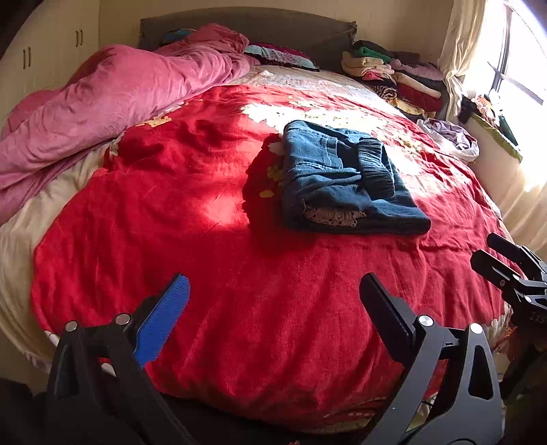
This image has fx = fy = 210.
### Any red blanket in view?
yes

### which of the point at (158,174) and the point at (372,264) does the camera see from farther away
That would be the point at (158,174).

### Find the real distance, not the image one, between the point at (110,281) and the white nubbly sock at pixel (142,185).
I don't see any white nubbly sock in this image.

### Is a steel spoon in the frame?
no

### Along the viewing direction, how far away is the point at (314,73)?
1.246m from the camera.

